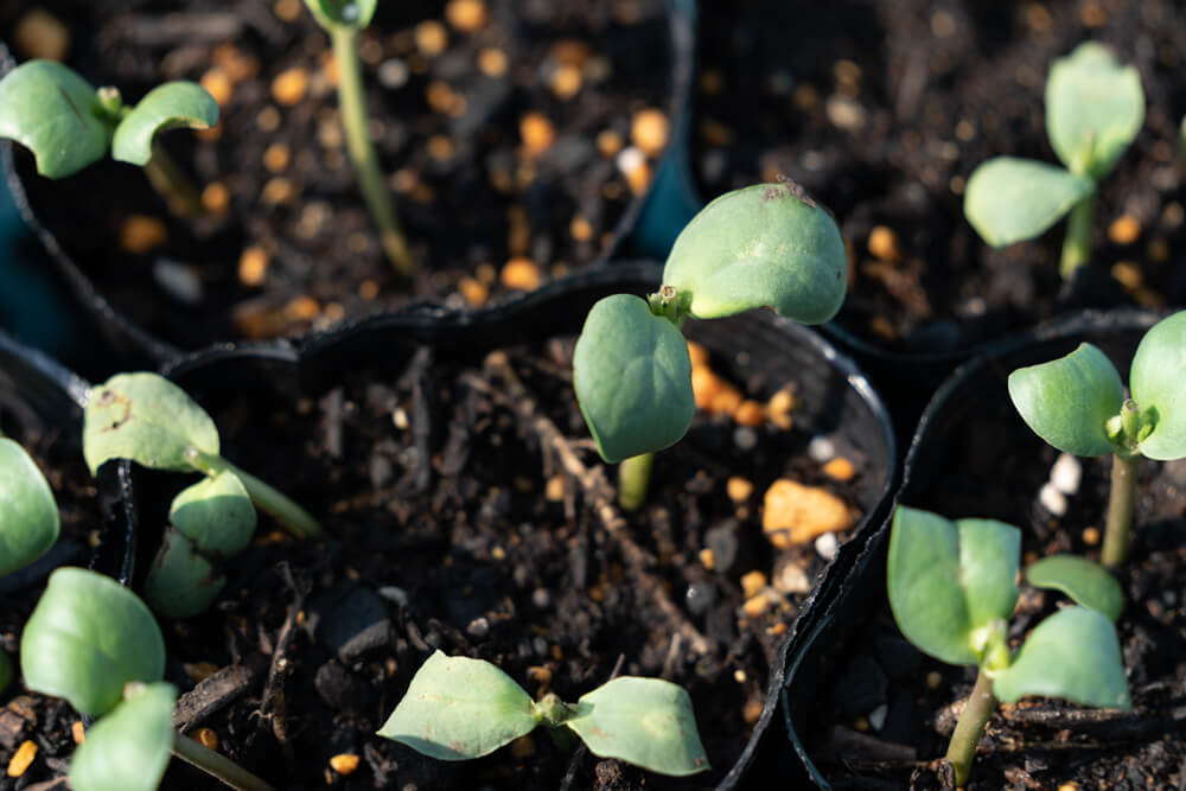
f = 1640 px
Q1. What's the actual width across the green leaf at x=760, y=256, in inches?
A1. Approximately 0.5 in.

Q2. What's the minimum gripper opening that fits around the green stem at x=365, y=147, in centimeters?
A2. Approximately 0.3 cm.

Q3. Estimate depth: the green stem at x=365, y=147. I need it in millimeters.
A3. Approximately 241 mm.

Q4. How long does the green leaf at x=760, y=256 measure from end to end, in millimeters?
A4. Approximately 20 mm.

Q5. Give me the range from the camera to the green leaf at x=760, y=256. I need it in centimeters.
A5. Approximately 18.2 cm.

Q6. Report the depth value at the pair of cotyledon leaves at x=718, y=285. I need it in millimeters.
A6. Approximately 182 mm.

